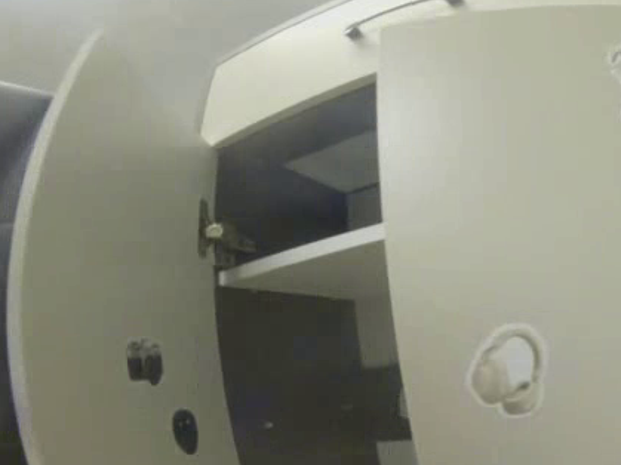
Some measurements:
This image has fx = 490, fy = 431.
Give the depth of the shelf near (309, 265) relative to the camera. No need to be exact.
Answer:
about 497 mm
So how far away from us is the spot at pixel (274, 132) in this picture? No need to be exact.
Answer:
about 520 mm
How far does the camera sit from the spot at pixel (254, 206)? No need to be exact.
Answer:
about 586 mm
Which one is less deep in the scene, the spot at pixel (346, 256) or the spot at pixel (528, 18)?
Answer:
the spot at pixel (528, 18)
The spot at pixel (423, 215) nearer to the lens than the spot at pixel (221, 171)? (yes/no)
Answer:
yes
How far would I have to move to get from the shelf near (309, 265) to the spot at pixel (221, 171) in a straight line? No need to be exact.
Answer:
about 170 mm
